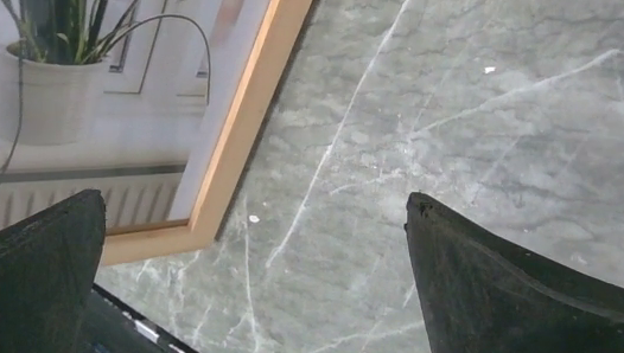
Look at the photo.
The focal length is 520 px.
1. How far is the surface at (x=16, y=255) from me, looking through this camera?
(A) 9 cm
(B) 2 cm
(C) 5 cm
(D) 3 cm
A
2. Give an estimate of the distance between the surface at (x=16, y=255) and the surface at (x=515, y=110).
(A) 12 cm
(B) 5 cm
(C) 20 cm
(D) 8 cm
C
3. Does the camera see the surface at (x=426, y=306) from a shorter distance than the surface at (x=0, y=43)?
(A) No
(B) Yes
B
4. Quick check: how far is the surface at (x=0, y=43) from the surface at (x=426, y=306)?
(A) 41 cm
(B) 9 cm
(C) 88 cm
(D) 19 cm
D
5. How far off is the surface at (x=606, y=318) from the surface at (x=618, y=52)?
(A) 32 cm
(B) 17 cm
B
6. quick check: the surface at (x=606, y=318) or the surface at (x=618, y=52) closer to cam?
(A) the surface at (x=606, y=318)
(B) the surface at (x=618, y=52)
A
